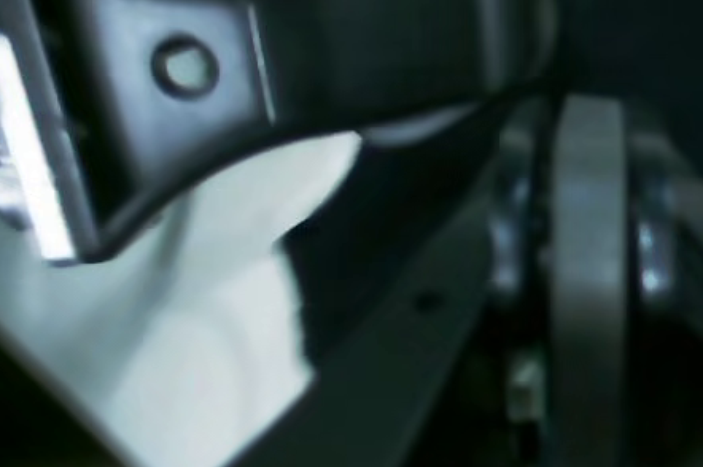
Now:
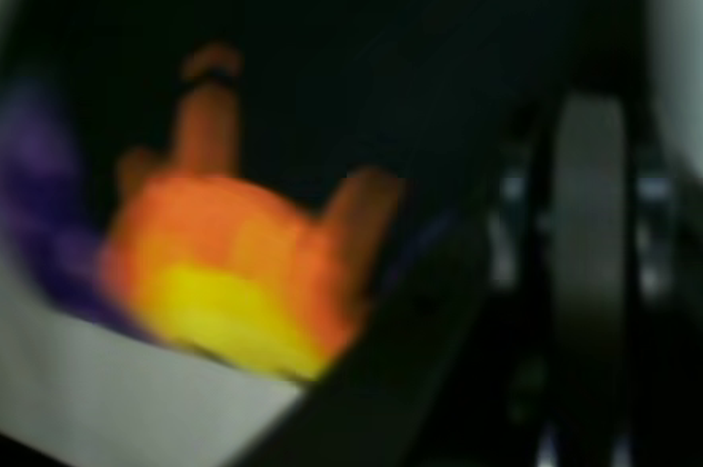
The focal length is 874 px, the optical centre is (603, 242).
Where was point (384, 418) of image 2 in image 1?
on the gripper
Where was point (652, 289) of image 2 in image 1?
on the gripper
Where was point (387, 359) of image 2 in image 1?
on the gripper
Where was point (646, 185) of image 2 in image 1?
on the gripper
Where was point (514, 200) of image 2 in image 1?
on the gripper
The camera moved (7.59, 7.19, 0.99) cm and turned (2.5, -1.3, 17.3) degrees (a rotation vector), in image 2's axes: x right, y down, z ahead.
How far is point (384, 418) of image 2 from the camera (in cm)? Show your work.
In image 1: it moves with the camera, so can't triangulate
Depth by eye ≈ 7.0 cm
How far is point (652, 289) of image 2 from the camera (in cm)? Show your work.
In image 1: it moves with the camera, so can't triangulate
Depth by eye ≈ 9.3 cm
